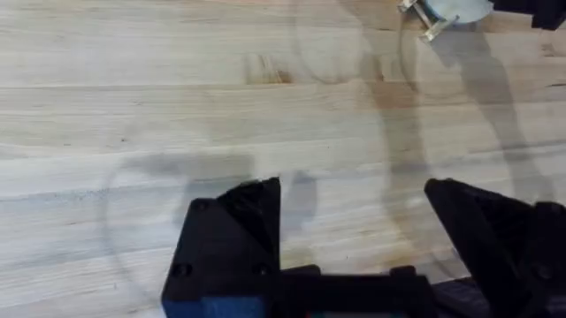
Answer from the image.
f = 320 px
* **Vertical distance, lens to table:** 481 mm
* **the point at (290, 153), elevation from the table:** 0 mm
